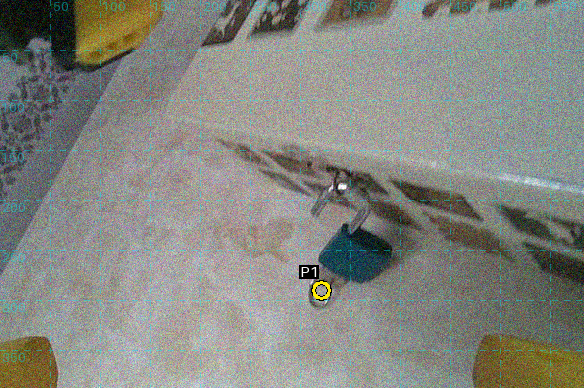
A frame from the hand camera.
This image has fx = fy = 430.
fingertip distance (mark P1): 12.6 centimeters
